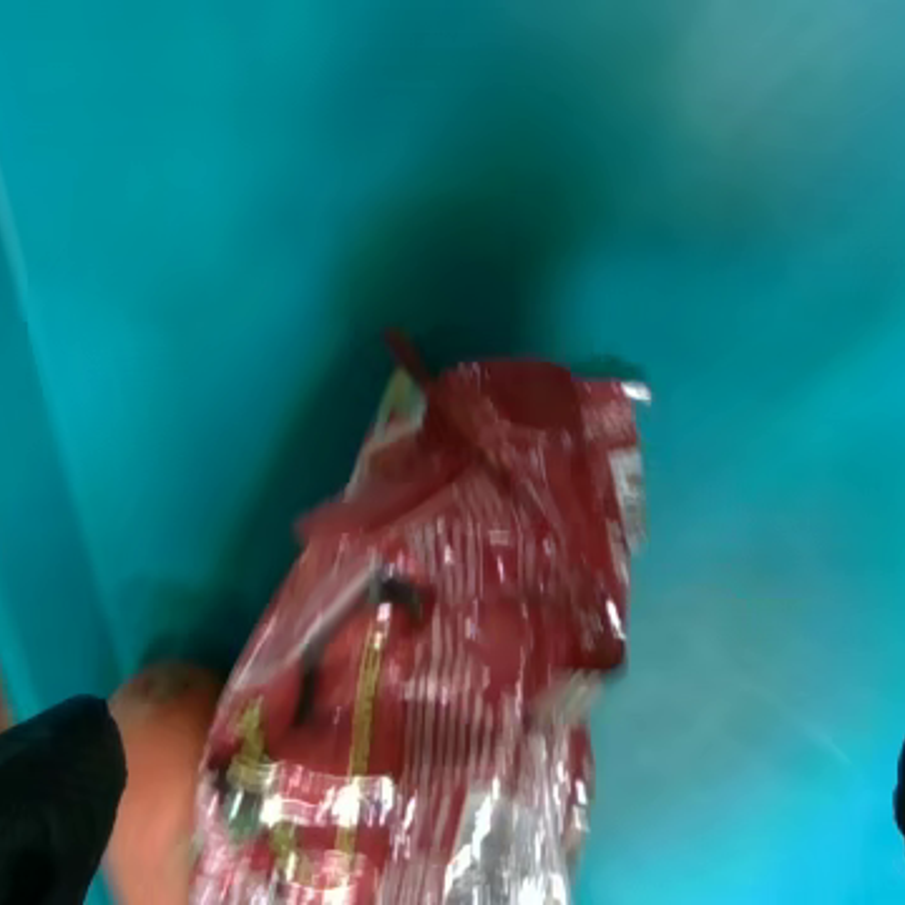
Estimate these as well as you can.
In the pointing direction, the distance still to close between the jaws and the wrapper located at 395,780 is 3.1 cm.
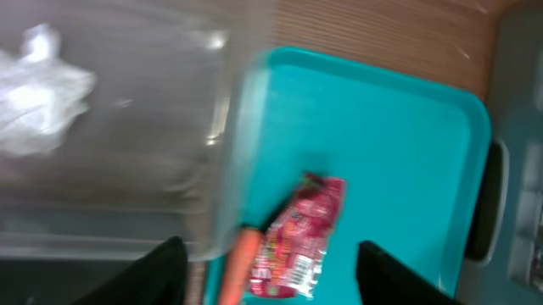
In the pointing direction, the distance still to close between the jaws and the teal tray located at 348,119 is 21.1 cm.
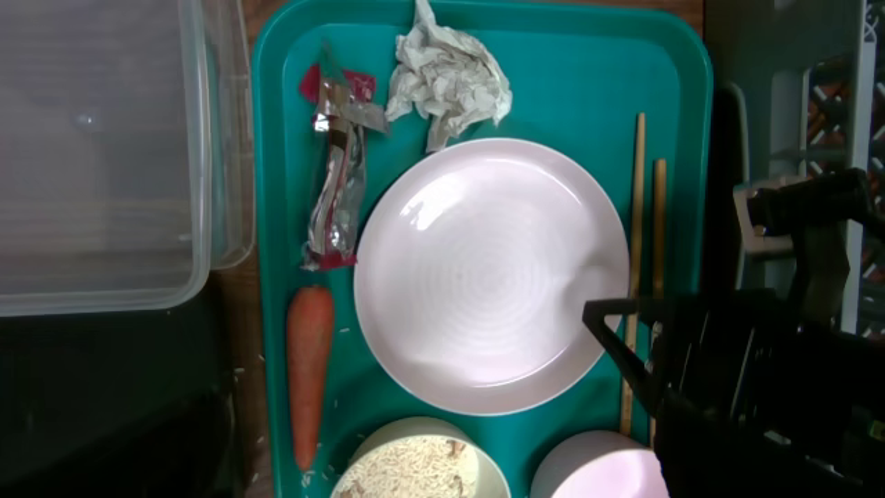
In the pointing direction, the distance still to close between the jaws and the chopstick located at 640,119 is 25.5 cm.
